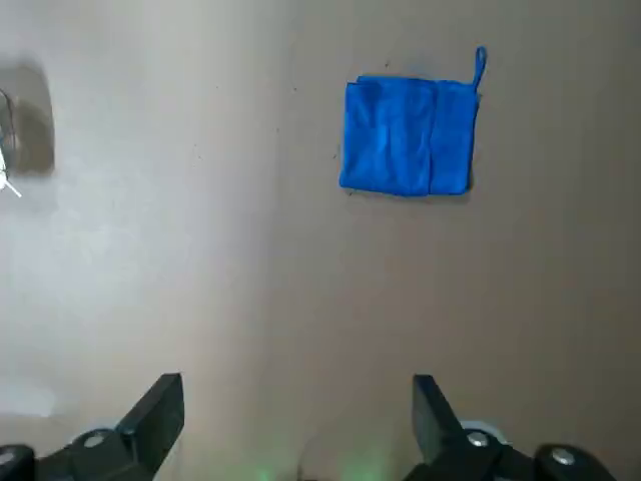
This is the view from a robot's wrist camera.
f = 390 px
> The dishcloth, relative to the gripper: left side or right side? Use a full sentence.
Horizontally, the dishcloth is offset from the gripper to the right.
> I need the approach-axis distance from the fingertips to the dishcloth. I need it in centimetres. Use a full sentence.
The forward offset of the dishcloth from the gripper's fingertips along the gripper's axis is 37.0 cm.
